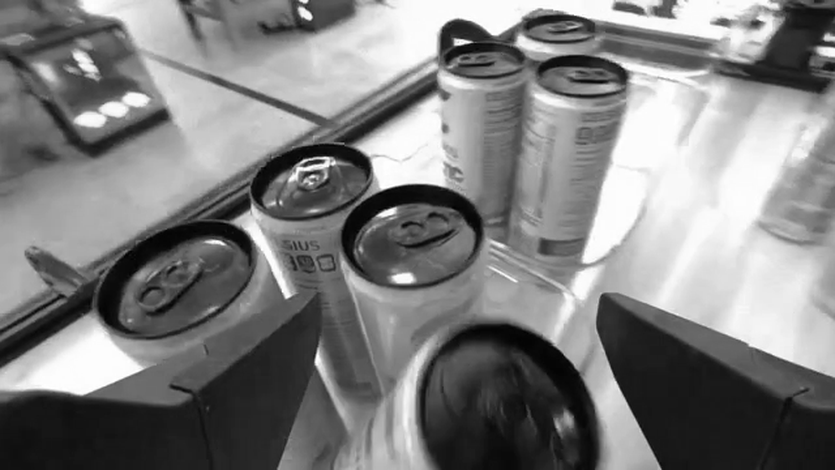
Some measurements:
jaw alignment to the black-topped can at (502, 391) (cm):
right by 1.4; down by 2.9
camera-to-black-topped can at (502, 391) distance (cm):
12.4
